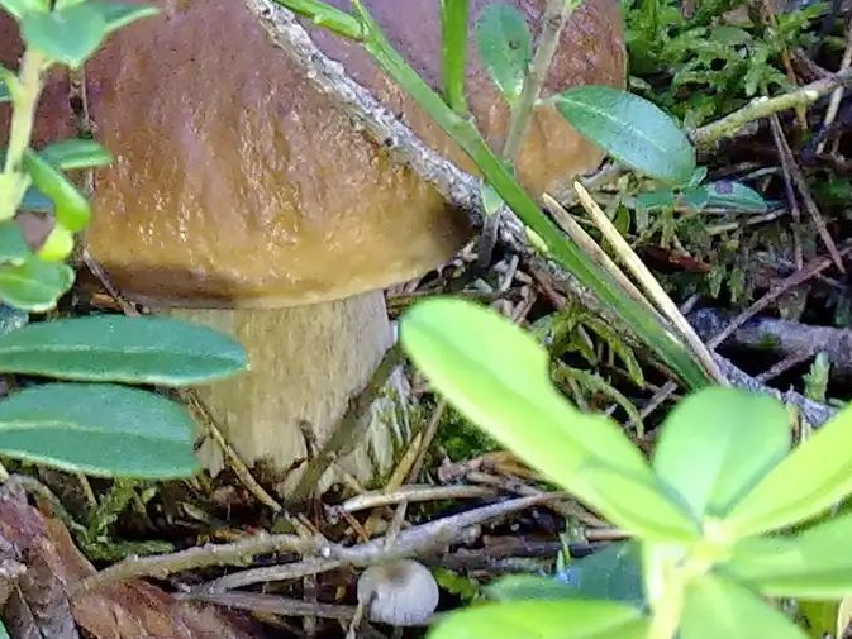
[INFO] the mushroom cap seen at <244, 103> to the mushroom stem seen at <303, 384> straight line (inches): 3
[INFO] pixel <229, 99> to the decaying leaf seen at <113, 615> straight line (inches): 3
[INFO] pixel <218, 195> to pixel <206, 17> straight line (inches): 1
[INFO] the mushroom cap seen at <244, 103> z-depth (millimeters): 329
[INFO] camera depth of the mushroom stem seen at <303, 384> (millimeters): 391
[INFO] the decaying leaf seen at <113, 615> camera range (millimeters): 345
